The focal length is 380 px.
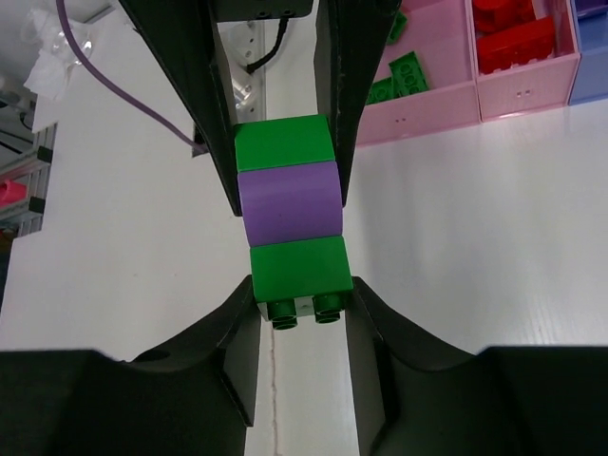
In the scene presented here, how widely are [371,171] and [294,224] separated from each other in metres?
0.316

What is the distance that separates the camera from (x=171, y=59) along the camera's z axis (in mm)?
102

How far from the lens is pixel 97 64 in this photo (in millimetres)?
751

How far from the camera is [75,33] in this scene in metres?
0.766

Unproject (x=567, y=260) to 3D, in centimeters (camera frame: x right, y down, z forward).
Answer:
(22.1, 2.4, 31.8)

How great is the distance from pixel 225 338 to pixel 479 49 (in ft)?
1.278

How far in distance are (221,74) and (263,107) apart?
423 mm

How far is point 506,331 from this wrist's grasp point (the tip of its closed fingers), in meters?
0.259

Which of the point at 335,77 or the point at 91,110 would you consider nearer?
the point at 335,77

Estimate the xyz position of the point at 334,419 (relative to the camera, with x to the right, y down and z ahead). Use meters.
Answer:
(0.024, 0.190, 0.378)

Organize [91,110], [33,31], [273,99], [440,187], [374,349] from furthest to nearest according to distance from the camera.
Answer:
[33,31], [91,110], [273,99], [440,187], [374,349]

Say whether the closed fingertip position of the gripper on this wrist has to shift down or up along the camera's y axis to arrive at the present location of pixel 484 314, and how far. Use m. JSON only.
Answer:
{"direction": "down", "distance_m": 0.053}

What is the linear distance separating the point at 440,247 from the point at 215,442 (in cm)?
33.5

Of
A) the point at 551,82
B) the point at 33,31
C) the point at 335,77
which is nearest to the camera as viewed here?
the point at 335,77

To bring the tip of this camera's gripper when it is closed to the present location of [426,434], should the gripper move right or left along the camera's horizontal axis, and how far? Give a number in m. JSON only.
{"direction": "right", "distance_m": 0.021}

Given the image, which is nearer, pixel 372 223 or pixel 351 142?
pixel 351 142

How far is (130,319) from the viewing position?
21.15 inches

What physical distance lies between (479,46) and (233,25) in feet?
1.226

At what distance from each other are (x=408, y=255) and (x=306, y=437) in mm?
218

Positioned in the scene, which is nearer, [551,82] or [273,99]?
[551,82]

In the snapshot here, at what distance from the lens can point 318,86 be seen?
0.146 m

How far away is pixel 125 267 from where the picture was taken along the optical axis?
1.863 ft

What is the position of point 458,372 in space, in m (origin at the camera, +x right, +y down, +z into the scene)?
(0.017, 0.016, 0.042)

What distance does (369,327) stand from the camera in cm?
9.4

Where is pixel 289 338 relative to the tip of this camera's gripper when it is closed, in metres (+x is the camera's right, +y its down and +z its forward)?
(-0.022, 0.098, 0.273)

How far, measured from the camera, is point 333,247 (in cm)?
12.5

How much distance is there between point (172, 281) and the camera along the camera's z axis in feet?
1.696
